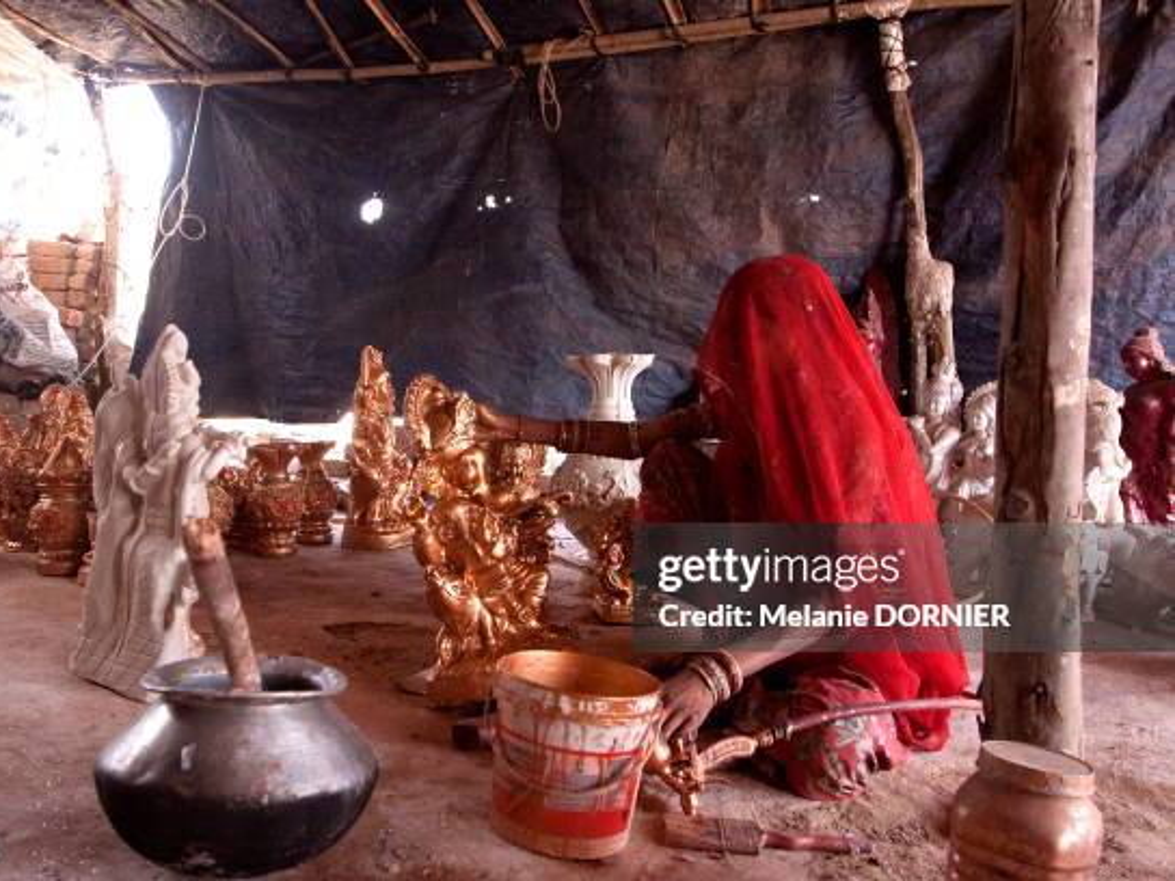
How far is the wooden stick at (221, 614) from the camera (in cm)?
167.5
